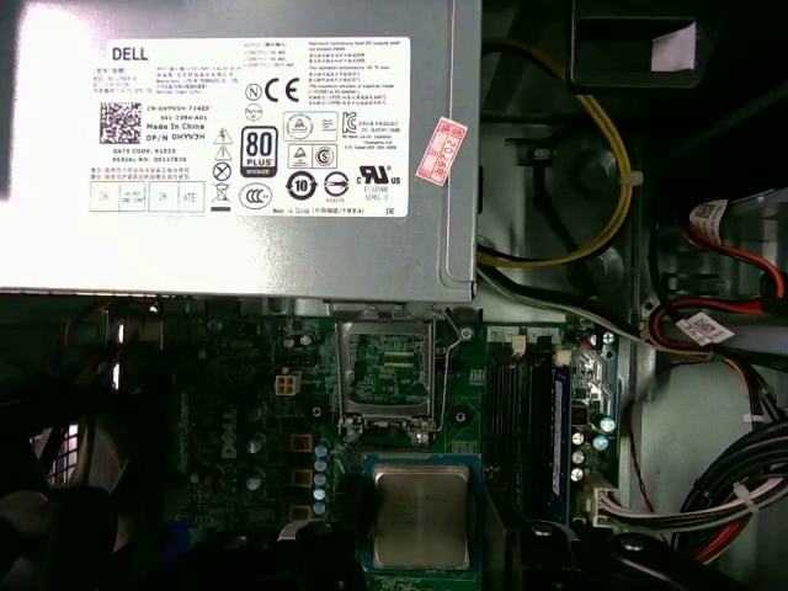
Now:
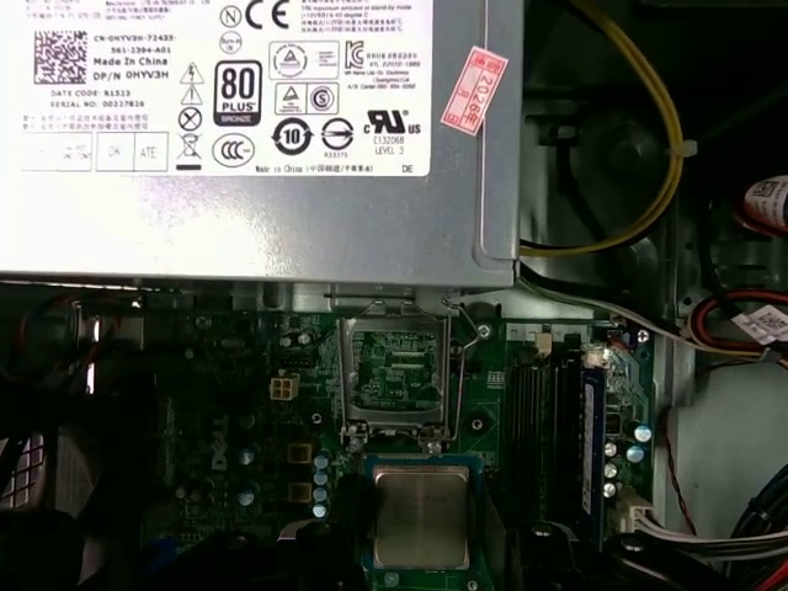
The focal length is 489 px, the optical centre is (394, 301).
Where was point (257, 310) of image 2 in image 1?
[263, 315]
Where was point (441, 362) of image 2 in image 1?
[427, 361]
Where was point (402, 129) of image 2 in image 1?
[386, 181]
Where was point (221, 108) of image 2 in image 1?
[246, 163]
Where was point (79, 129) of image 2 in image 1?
[135, 179]
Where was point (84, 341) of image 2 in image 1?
[111, 343]
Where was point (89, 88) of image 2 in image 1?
[143, 147]
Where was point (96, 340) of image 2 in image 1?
[121, 342]
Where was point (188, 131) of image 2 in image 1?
[221, 181]
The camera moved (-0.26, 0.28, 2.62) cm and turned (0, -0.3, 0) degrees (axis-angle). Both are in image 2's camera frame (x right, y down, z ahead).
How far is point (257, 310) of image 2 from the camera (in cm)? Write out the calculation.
In image 1: (263, 315)
Lens distortion: small
With the camera's turn undone = (263, 315) rotated by (0, 0.3, 0) degrees = (266, 315)
Disparity in x = 266 − 257 = 9 px, too small to triangulate
Depth by eye ≈ 23.5 cm
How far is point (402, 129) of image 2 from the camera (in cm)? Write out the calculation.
In image 1: (386, 181)
Lens distortion: small
With the camera's turn undone = (386, 181) rotated by (0, 0.3, 0) degrees = (389, 181)
Disparity in y = 181 − 129 = 52 px
Pixels from centre = 181 − 301 = -120 px
Depth = (focal length × move down − pixels from centre × move ahead) / disparity = (489 × 0.28 − (-120) × 2.62) / 52 = (136.92 − (-314.4)) / 52 = 451.32 / 52 = 8.7 cm
